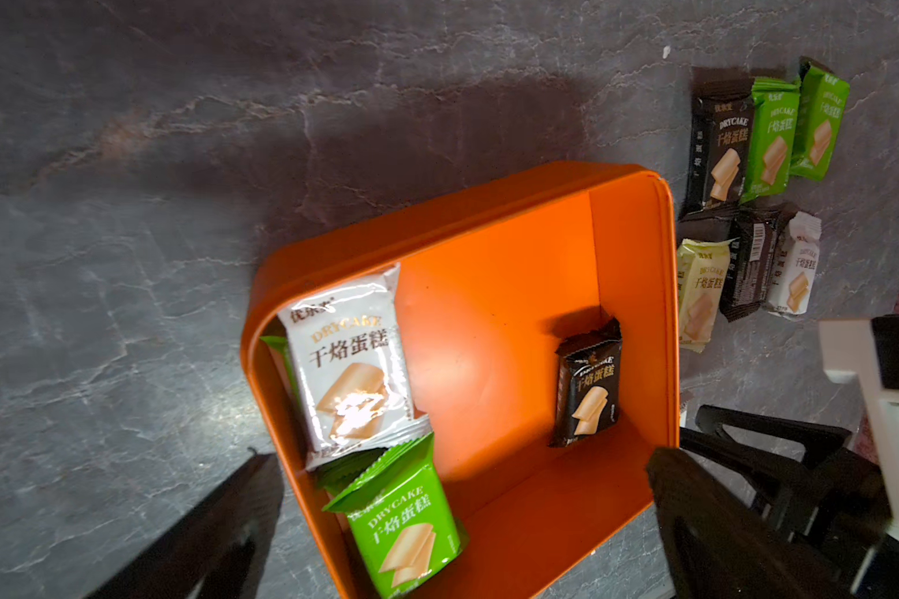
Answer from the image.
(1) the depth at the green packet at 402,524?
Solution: 7.2 inches from the camera.
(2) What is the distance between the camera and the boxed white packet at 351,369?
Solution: Roughly 6.2 inches from the viewpoint.
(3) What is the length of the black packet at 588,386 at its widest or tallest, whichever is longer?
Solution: Approximately 2.6 inches.
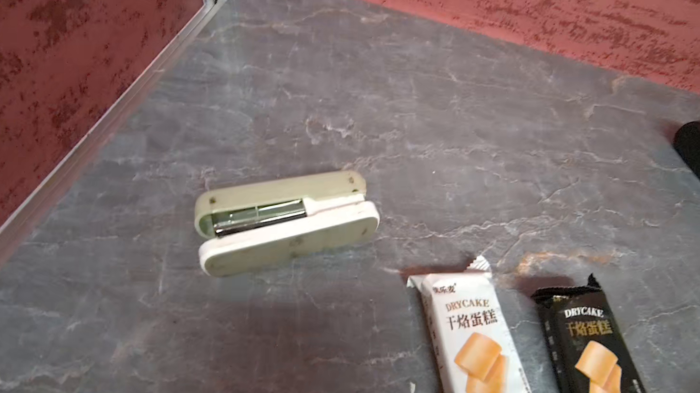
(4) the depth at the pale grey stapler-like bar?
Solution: 7.1 inches from the camera.
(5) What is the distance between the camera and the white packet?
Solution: Roughly 6.8 inches from the viewpoint.
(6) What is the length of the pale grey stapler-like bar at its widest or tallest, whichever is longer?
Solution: Approximately 4.0 inches.
